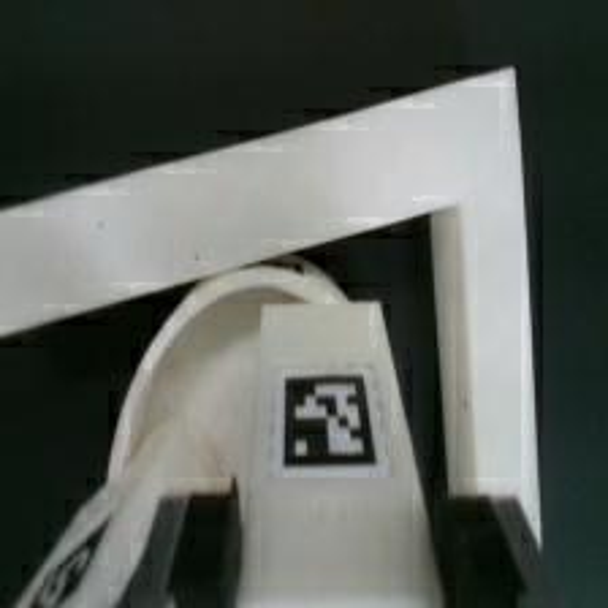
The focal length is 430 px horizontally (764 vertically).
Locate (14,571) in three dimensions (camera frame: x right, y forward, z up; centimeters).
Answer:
(-11.3, 16.5, -5.9)

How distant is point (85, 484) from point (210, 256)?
8.0 centimetres

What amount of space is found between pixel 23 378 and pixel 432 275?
15.4 cm

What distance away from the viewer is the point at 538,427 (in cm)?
16.8

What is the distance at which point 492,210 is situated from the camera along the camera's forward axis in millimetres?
131

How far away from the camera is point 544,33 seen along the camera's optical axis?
0.156 metres

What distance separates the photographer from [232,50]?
0.496ft

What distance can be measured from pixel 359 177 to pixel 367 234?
32mm

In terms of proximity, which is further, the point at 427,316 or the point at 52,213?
the point at 427,316

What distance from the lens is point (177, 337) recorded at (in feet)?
0.467

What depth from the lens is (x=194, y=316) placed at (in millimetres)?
130

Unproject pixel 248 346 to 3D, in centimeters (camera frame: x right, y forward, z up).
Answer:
(-2.1, 15.1, -0.9)

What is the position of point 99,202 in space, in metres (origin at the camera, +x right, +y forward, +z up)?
(-0.061, 0.125, 0.016)

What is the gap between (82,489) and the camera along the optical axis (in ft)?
0.536

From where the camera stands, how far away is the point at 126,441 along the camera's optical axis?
0.439 feet

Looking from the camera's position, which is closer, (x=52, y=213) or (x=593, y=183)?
(x=52, y=213)

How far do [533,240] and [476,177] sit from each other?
0.047 m

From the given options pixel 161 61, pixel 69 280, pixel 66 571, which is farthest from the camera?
pixel 161 61

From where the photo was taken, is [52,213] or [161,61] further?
[161,61]

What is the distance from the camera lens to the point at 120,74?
0.150 m

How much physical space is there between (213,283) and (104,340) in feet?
0.185

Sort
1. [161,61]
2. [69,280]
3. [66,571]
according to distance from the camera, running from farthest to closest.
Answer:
[161,61], [69,280], [66,571]
